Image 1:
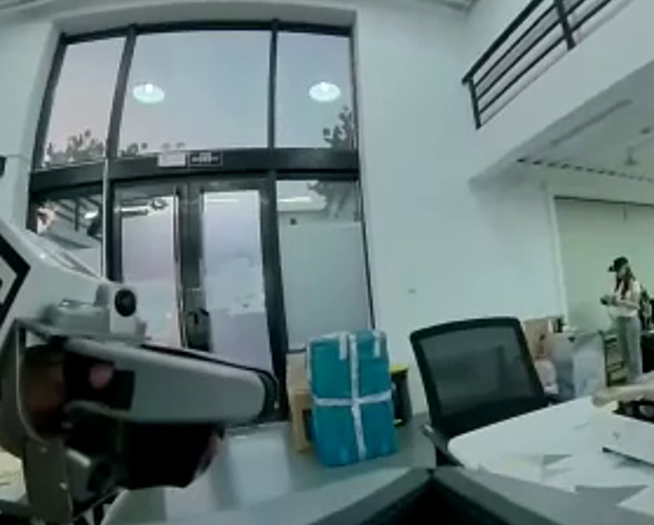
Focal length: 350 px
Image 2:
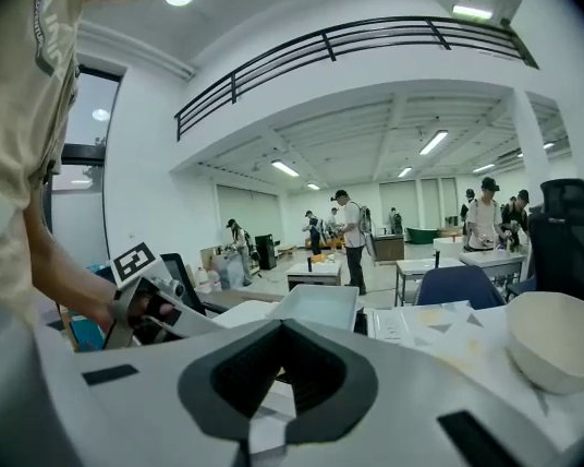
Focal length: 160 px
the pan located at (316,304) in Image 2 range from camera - 37 cm
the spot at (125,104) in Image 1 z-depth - 367 cm
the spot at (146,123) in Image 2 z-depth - 204 cm
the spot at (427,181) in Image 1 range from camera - 356 cm
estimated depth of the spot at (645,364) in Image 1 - 305 cm
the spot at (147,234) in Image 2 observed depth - 220 cm
